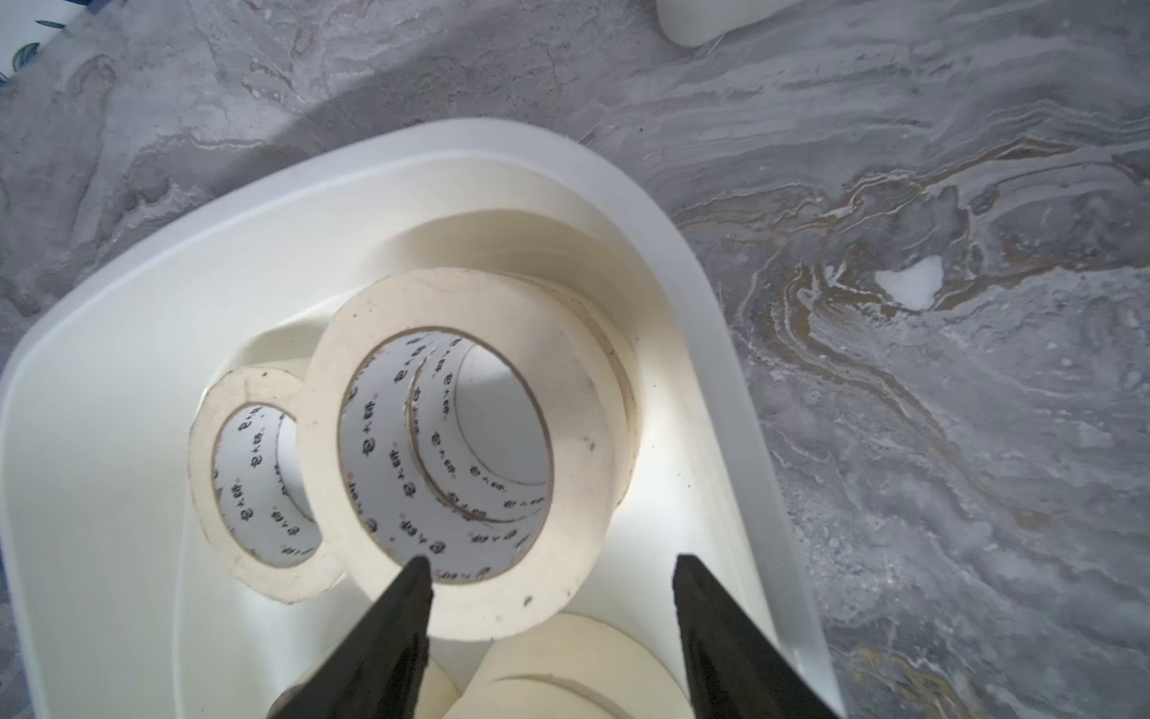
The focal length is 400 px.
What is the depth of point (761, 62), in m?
0.166
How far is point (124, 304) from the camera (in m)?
0.181
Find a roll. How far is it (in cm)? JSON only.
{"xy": [245, 483], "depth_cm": 23.3}
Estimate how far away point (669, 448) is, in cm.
18.0
